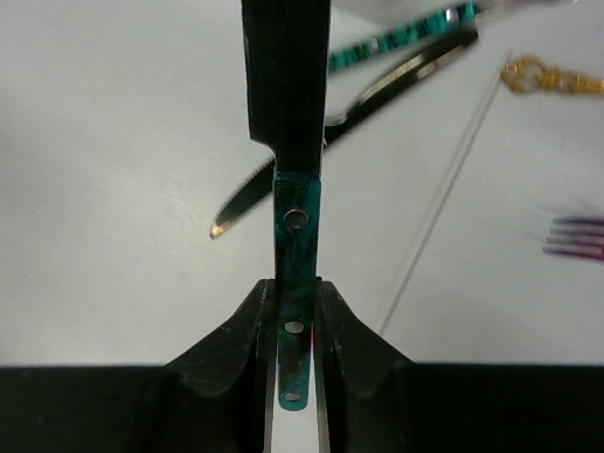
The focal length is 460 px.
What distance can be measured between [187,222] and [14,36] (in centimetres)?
18.9

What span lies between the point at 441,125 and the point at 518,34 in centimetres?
6.5

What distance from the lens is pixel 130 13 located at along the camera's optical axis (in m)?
0.311

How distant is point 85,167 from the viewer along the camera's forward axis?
34.8 centimetres

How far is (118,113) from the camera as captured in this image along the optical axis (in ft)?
1.087

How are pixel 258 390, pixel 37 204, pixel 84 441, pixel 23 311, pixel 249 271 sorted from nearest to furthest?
pixel 84 441, pixel 258 390, pixel 249 271, pixel 37 204, pixel 23 311

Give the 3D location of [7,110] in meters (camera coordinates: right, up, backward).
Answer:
(-0.230, 0.091, -0.352)

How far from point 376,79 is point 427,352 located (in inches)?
7.39

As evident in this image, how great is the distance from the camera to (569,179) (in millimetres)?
276

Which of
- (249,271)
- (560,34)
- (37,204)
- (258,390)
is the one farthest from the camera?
(37,204)

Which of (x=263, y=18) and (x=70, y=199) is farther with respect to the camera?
(x=70, y=199)

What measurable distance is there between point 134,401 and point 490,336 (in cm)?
31.7

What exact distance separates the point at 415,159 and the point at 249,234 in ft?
0.413

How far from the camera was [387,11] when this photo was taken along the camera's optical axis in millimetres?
273

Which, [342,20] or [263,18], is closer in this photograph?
[263,18]

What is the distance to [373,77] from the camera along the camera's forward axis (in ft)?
0.940

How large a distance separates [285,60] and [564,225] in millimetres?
253

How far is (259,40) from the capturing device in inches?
3.67

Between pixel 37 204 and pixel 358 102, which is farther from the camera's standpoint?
pixel 37 204

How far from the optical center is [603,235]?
279 mm

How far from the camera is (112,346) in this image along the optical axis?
0.386 meters

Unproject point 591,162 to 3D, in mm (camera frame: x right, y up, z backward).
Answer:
(171, 38, -271)

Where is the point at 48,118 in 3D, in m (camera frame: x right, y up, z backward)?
(-0.194, 0.083, -0.345)
